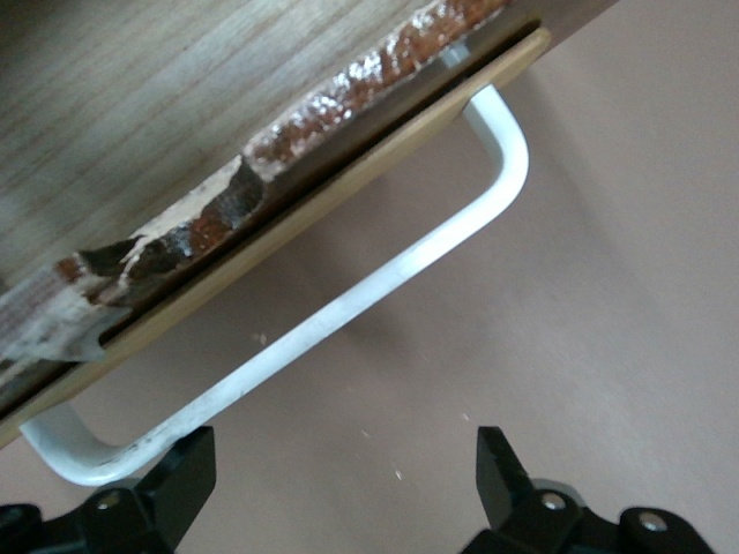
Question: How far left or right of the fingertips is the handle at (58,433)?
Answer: left 0.089 metres

